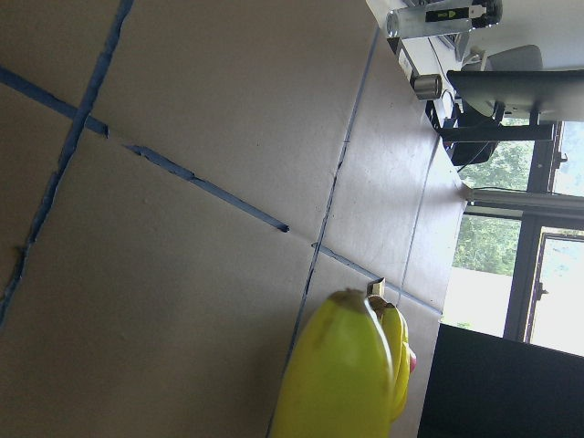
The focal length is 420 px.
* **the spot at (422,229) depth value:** 105.6 centimetres.
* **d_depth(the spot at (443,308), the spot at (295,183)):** 71.1 centimetres.
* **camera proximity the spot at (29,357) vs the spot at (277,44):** The spot at (29,357).
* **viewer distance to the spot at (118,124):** 36.0 centimetres.
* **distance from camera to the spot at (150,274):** 40.6 centimetres.
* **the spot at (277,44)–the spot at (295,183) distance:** 17.8 centimetres.
